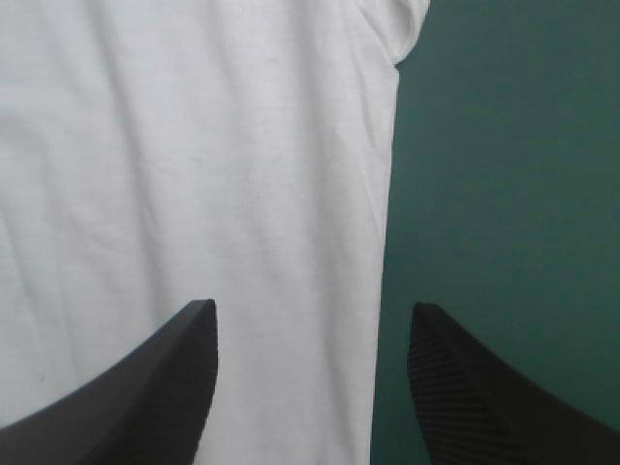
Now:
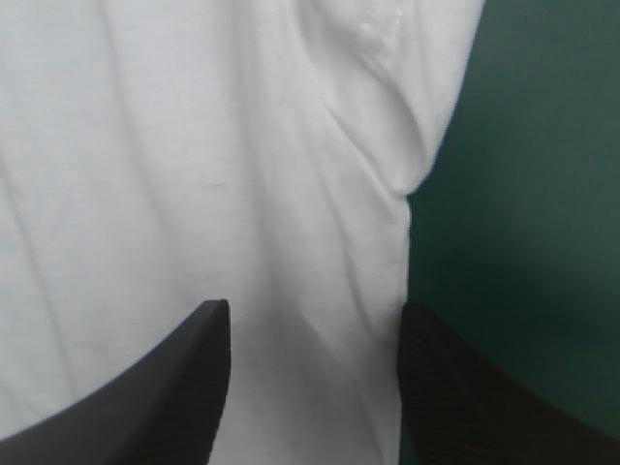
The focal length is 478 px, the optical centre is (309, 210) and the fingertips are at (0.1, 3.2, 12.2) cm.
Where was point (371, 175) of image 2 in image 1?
[383, 52]
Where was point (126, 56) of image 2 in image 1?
out of view
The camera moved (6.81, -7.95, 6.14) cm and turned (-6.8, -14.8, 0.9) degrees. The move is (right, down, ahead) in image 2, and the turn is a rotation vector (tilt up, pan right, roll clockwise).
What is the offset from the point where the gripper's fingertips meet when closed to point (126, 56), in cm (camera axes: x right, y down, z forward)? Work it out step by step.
In image 1: out of view, so can't triangulate
Depth ≈ 13.8 cm
Right of the camera = (x − centre x) × depth ÷ focal length = (126 − 309) × 13.8 ÷ 478 = -5.3 cm
Down from the camera = (y − centre y) × depth ÷ focal length = (56 − 210) × 13.8 ÷ 478 = -4.4 cm
Offset = (right, down, depth) − fingertips = (-5.3, -4.4, 13.8) − (0.1, 3.2, 12.2) = (-5.4, -7.6, 1.6) cm
Between the fingers? no
